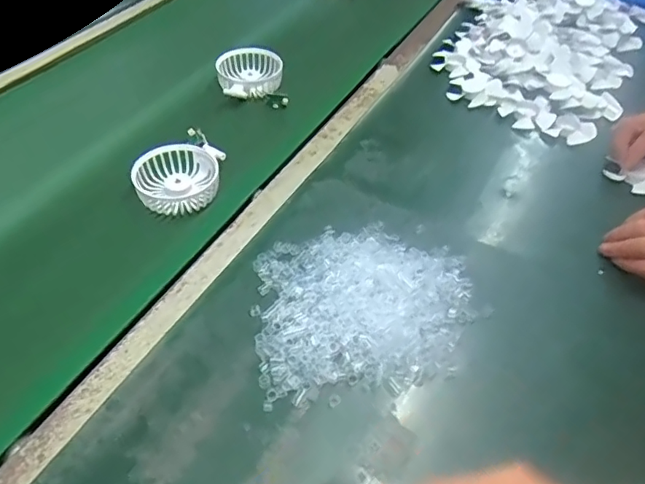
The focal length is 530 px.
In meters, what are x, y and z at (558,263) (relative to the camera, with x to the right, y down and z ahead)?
(0.235, 0.021, 0.530)

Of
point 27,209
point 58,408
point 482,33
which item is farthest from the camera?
point 482,33

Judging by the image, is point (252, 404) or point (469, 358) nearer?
point (252, 404)

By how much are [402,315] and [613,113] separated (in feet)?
1.544

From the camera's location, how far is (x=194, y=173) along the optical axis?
0.594 metres

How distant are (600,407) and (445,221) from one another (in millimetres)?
223

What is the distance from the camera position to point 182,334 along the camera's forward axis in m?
0.449

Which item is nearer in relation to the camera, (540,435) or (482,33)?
(540,435)

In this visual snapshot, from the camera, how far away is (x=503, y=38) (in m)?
0.787

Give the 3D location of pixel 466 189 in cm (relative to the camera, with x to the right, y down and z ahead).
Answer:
(16.4, -6.0, 60.9)

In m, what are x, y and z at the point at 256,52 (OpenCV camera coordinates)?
(-0.089, -0.255, 0.719)

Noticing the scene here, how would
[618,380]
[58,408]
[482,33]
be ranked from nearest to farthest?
[58,408] → [618,380] → [482,33]

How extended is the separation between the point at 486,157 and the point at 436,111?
9.7 cm

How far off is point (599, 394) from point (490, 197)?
24.0cm

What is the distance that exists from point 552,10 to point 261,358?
781mm

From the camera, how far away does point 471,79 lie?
74.3cm

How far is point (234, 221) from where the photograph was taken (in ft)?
1.800

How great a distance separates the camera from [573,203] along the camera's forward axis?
59.5 centimetres

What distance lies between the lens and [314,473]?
37.6 cm

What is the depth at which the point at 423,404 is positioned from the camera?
1.382 ft

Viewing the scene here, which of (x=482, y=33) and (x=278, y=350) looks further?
(x=482, y=33)

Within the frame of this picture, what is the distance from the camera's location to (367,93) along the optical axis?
72.5 centimetres

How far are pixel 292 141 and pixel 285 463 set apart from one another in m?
0.395
